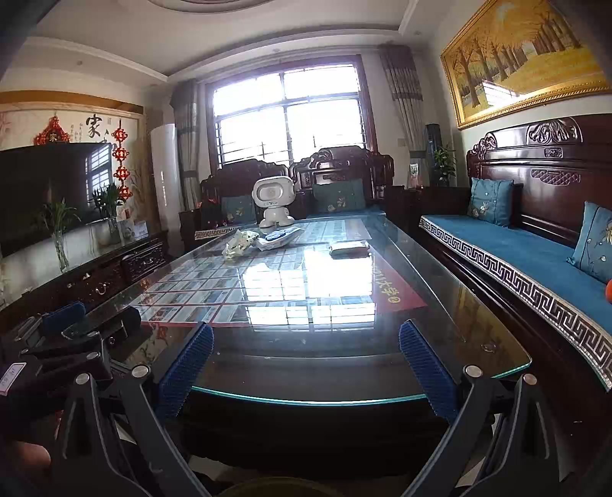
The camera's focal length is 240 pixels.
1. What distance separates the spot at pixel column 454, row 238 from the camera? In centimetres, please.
109.3cm.
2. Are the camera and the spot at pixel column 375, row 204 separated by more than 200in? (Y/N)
N
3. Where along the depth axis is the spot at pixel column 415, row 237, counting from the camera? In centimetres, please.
I'd estimate 178.7cm.
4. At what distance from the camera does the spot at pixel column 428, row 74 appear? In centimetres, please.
It's roughly 184.2cm from the lens.
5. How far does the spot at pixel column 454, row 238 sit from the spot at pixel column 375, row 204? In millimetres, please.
About 1333mm apart.
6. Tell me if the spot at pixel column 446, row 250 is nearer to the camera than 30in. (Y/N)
N
